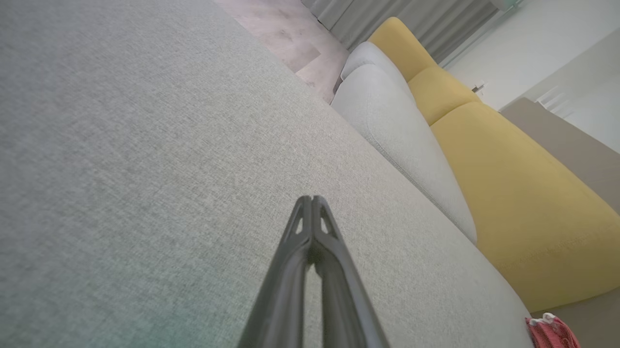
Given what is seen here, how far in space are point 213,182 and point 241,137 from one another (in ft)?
0.169

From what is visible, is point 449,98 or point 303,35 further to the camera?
point 303,35

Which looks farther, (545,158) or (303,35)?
(303,35)

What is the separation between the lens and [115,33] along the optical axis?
0.541 feet

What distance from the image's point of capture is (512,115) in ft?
4.935

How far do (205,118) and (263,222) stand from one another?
8.8 cm

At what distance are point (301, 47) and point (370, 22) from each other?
5.961 ft

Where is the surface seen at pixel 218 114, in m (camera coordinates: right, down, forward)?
(-0.071, -0.054, 0.183)

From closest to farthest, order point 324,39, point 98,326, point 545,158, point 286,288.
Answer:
1. point 286,288
2. point 98,326
3. point 545,158
4. point 324,39

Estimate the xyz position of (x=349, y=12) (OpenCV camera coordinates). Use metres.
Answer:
(0.522, -2.230, 3.018)

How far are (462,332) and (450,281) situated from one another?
58 millimetres

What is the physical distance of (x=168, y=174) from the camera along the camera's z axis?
5.19 inches

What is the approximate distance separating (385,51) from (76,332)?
2.921 metres

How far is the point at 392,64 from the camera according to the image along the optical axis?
206.5cm

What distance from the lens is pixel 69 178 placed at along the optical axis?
0.102 metres

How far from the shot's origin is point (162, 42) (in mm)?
192

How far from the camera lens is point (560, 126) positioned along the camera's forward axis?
1.178 metres

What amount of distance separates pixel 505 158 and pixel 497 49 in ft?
6.506

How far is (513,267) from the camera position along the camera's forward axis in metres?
0.693

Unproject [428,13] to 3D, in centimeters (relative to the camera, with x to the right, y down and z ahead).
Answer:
(147.4, -213.2, 286.0)

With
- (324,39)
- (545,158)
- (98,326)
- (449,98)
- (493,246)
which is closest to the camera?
(98,326)

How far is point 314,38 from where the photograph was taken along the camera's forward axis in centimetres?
229.0
